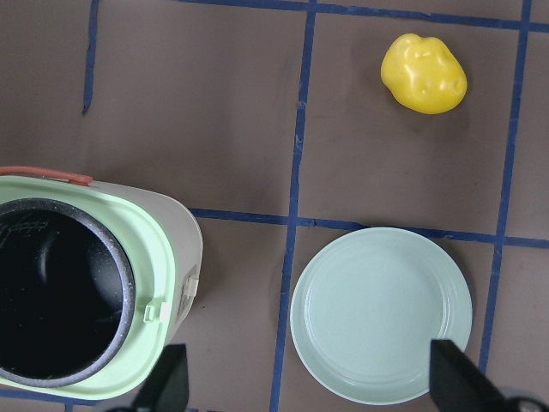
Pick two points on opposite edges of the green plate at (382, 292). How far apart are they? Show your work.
True size: about 20.0 cm
Opposite edges: (320, 382), (437, 246)
Size in pixels = sqrt((437 - 320)^2 + (382 - 246)^2) = 179 px
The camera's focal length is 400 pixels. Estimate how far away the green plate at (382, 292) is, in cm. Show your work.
Distance = focal length * true size / size in pixels = 400 * 20.0 / 179 = 44.7 cm
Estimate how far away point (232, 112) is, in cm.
45.2
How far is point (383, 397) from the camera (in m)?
0.450
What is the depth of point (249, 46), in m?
0.447
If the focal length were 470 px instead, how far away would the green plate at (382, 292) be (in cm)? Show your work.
Distance = focal length * true size / size in pixels = 470 * 20.0 / 179 = 52.5 cm
